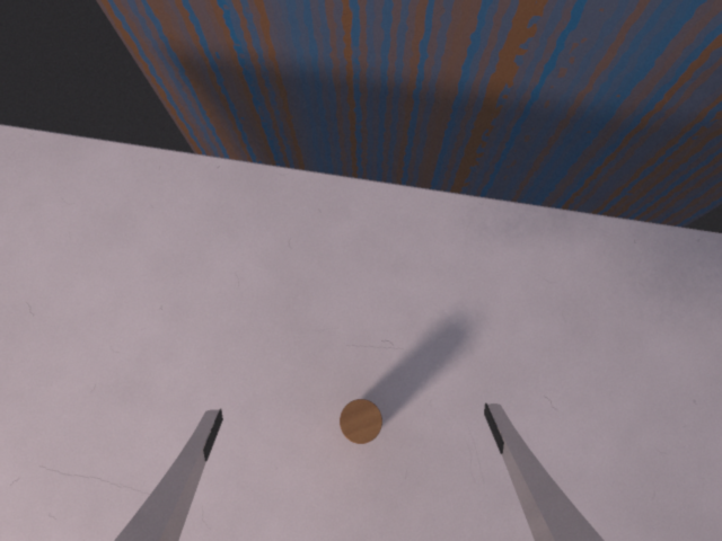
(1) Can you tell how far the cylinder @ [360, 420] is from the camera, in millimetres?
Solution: 229
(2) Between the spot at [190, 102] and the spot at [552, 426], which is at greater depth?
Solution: spot at [190, 102]
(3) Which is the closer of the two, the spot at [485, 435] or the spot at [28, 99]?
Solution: spot at [485, 435]
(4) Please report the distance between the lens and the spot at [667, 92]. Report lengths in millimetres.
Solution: 547
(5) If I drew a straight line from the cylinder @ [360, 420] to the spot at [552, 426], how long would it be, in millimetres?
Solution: 131
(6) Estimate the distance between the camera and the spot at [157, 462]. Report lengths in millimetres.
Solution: 276
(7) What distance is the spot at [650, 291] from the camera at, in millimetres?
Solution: 306
